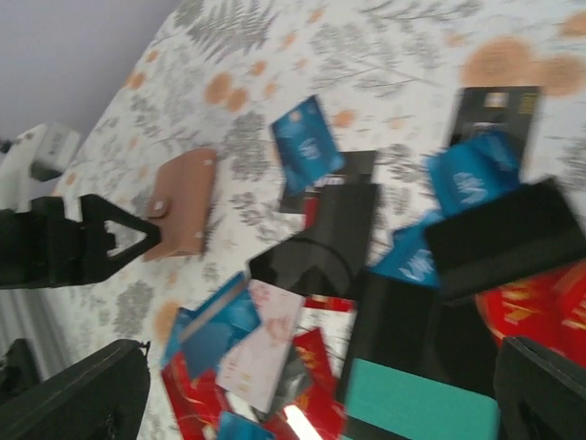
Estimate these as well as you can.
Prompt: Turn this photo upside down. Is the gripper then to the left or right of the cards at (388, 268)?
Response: right

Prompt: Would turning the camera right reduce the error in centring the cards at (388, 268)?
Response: yes

